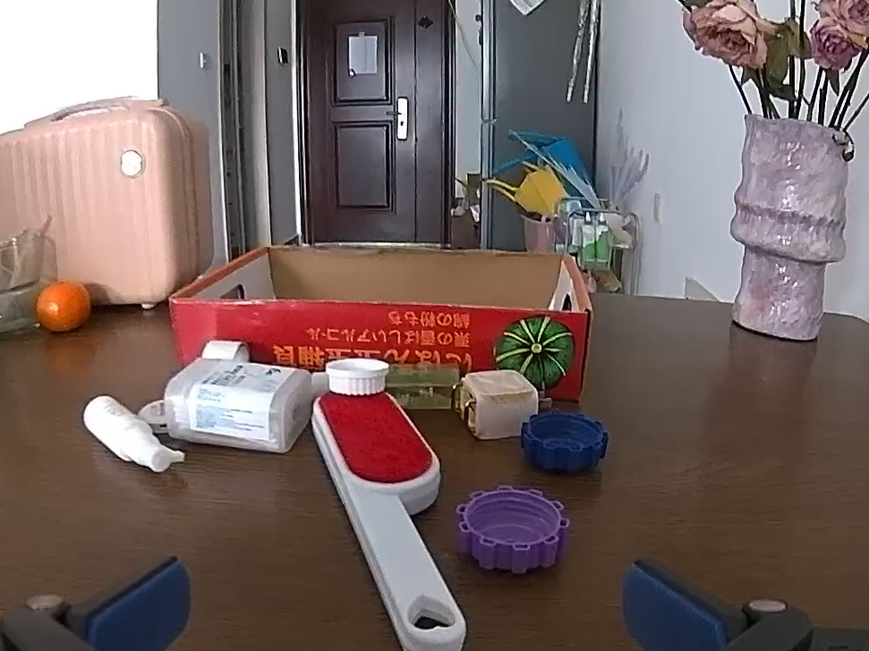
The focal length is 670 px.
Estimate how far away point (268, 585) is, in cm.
30.3
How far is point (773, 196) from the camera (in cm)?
60.4
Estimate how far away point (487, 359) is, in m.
0.493
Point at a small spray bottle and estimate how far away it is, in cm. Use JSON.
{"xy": [130, 432], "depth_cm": 40.0}
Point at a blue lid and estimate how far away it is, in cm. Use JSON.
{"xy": [564, 441], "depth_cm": 41.4}
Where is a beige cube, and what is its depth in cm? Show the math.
Location: (501, 403)
Edge pixels: (498, 370), (498, 439)
Size in the image = 439 - 370 = 69 px
True size: about 4.8 cm
Distance = focal length * true size / size in the image = 670 * 4.8 / 69 = 46.6 cm
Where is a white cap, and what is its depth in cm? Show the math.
Location: (358, 378)
Edge pixels: (327, 377), (387, 377)
Size in the image = 387 - 327 = 60 px
True size: about 3.9 cm
Distance = focal length * true size / size in the image = 670 * 3.9 / 60 = 43.5 cm
